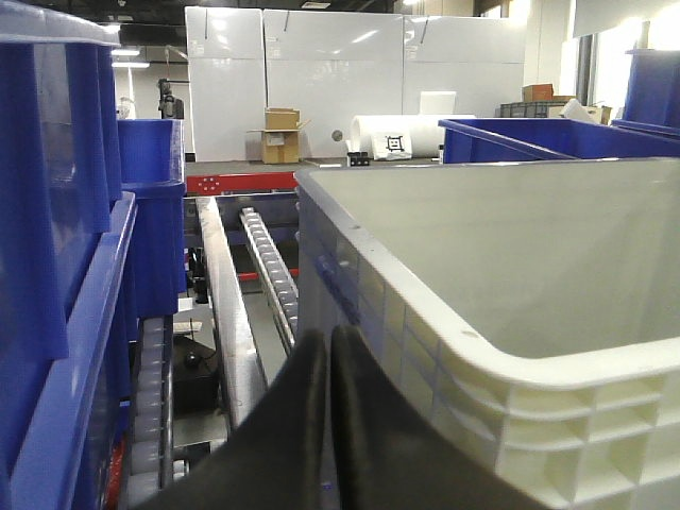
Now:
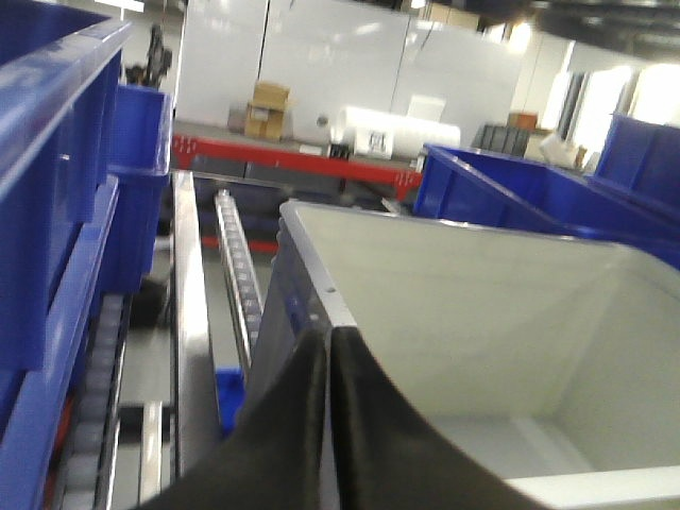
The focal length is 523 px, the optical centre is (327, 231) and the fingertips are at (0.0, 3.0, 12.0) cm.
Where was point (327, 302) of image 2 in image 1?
[353, 237]
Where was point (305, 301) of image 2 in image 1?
[333, 252]
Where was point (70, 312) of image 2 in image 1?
[94, 307]
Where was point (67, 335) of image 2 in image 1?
[92, 329]
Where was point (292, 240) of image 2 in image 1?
[310, 198]
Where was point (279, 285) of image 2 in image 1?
[307, 252]
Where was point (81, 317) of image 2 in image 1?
[105, 311]
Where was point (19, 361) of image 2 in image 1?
[42, 348]
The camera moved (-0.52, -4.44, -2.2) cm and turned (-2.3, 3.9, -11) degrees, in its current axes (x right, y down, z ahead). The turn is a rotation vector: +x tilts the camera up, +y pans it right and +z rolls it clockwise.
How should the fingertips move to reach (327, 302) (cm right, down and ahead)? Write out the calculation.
Match in image 1: (353, 237)
Lens distortion: small
With the camera's turn undone = (353, 237) rotated by (2.3, -3.9, 11) degrees = (318, 218)
Parallax in y = 218 − 302 = -84 px
Pixels from centre = 218 − 231 = -13 px
Depth = (focal length × move down − pixels from centre × move ahead) ÷ parallax = (523 × (-4.44) − (-13) × (-2.2)) ÷ (-84) = (-2322.12 − 28.6) ÷ (-84) = -2350.72 ÷ (-84) = 28.0 cm
Right of the camera = (x − centre x) × depth ÷ focal length = (327 − 327) × 28.0 ÷ 523 = 0.0 cm
Down from the camera = (y − centre y) × depth ÷ focal length = (302 − 231) × 28.0 ÷ 523 = 3.8 cm
Offset = (right, down, depth) − fingertips = (0.0, 3.8, 28.0) − (0.0, 3.0, 12.0) = (0.0, 0.8, 16.0) cm
If I closed now, would that point be between the fingertips? no
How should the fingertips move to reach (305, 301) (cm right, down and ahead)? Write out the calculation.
Match in image 1: (333, 252)
Lens distortion: small
With the camera's turn undone = (333, 252) rotated by (2.3, -3.9, 11) degrees = (295, 228)
Parallax in y = 228 − 301 = -73 px
Pixels from centre = 228 − 231 = -3 px
Depth = (focal length × move down − pixels from centre × move ahead) ÷ parallax = (523 × (-4.44) − (-3) × (-2.2)) ÷ (-73) = (-2322.12 − 6.6) ÷ (-73) = -2328.72 ÷ (-73) = 31.9 cm
Right of the camera = (x − centre x) × depth ÷ focal length = (305 − 327) × 31.9 ÷ 523 = -1.3 cm
Down from the camera = (y − centre y) × depth ÷ focal length = (301 − 231) × 31.9 ÷ 523 = 4.3 cm
Offset = (right, down, depth) − fingertips = (-1.3, 4.3, 31.9) − (0.0, 3.0, 12.0) = (-1.3, 1.3, 19.9) cm
If I closed now, would that point be between the fingertips? no
